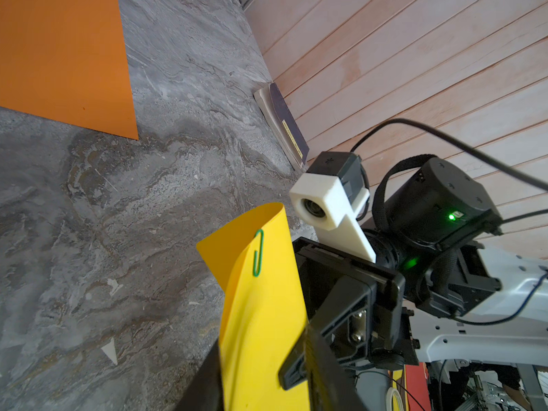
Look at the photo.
### What's the depth of point (x=34, y=183) in this frame in cm? Roughly is fine. Number only.
18

### If I'm looking through this camera, how far away is point (x=538, y=340) in cm? Roughly is fine. Number only.
31

### The orange document at (x=35, y=53) vs the green paperclip at (x=259, y=252): is the first one nearer the camera?
No.

